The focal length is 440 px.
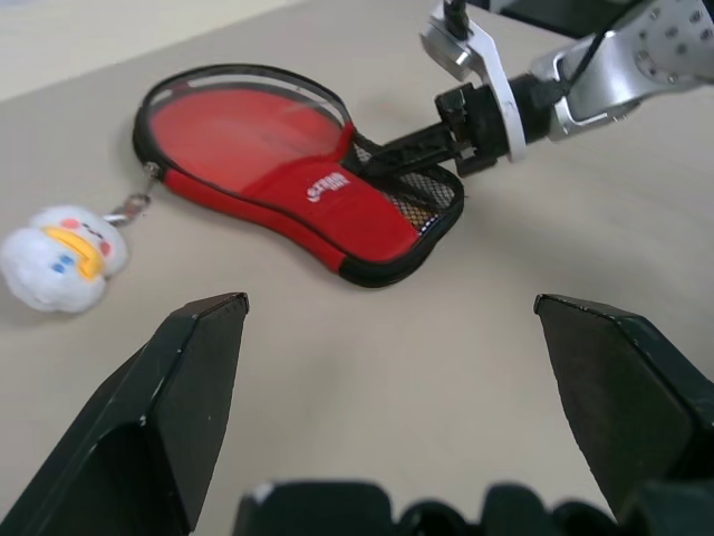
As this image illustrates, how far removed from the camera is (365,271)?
280mm

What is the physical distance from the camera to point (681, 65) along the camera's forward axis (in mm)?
252

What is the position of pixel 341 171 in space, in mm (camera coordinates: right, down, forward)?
(-11, -73, 327)

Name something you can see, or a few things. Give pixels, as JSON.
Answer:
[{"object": "table tennis paddle", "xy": [240, 124]}]

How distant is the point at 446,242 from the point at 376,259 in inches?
2.86

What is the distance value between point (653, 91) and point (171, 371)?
31.6 centimetres

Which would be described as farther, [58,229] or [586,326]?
[58,229]

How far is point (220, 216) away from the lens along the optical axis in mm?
316

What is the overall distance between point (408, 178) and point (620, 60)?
0.153 m

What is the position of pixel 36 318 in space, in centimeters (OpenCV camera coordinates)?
(-18.2, 2.7, 24.8)

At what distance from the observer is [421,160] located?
32.4 centimetres

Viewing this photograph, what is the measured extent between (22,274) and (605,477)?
0.853 ft

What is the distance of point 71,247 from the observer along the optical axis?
228 millimetres

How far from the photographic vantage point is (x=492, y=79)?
28.5 cm

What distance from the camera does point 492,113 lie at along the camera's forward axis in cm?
28.9

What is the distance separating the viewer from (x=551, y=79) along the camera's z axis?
0.920 ft

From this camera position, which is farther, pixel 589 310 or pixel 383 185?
pixel 383 185

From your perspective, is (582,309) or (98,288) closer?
(582,309)
